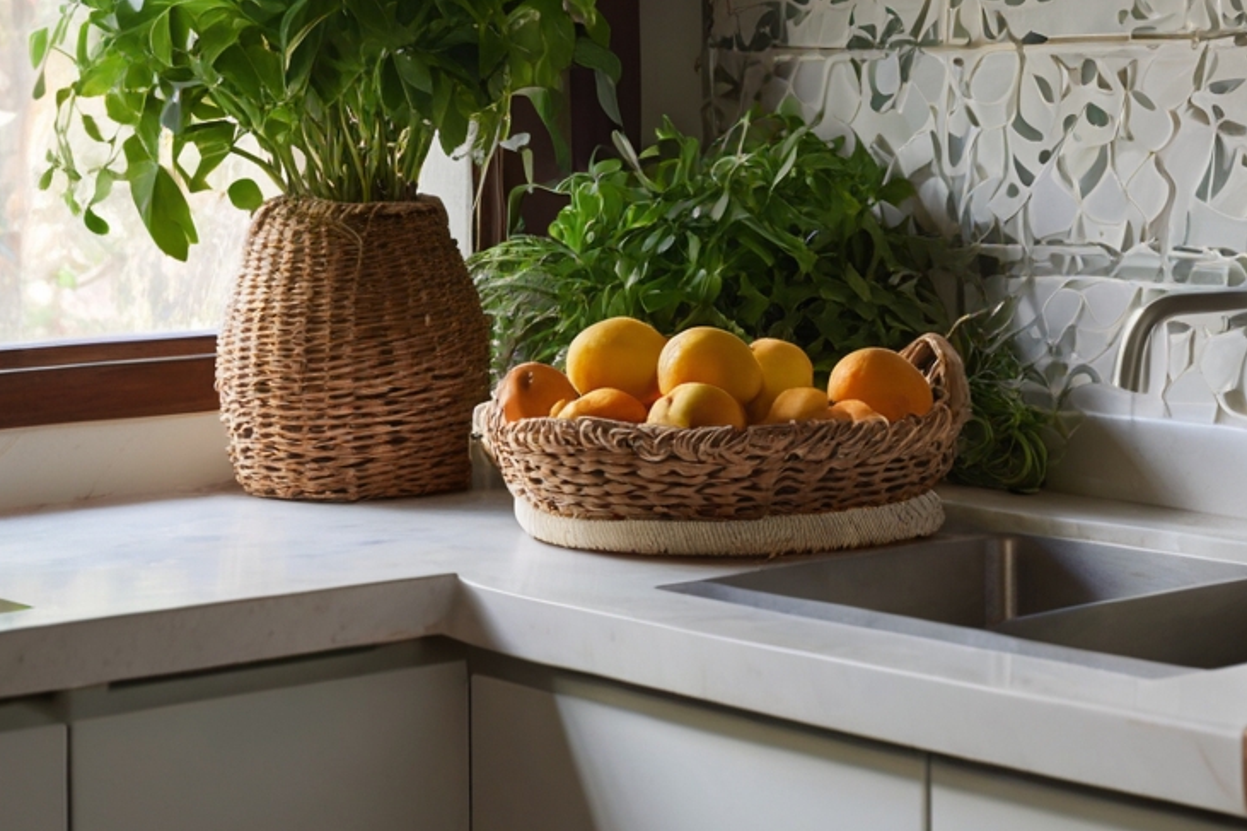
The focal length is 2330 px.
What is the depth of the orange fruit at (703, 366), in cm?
203.5
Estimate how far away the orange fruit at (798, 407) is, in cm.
203.1
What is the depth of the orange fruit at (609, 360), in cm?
210.2
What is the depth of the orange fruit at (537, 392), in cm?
208.4
